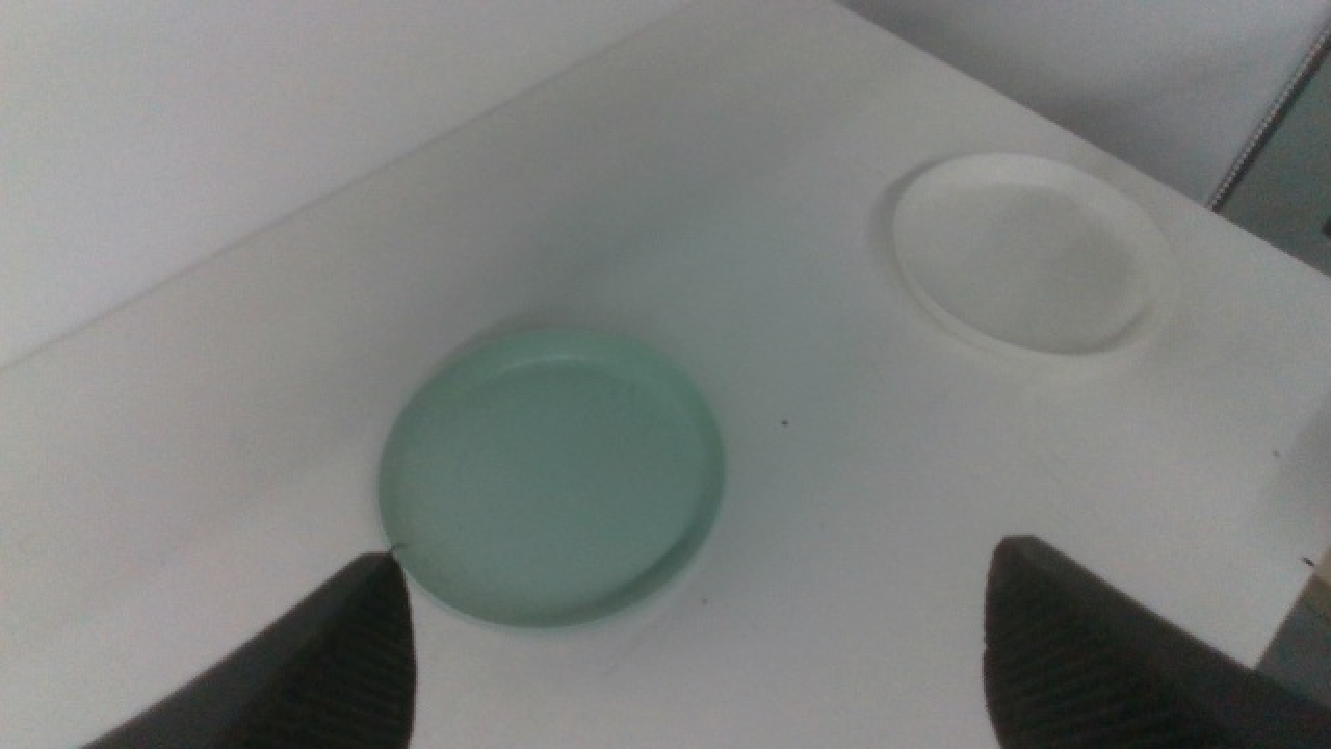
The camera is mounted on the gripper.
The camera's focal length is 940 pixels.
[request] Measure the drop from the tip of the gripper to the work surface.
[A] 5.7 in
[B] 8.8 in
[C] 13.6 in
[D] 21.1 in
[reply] [C]
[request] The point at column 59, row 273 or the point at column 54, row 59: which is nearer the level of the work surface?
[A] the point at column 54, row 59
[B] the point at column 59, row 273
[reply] [B]
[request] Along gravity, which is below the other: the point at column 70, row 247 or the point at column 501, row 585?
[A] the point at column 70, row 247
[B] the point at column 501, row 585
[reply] [B]
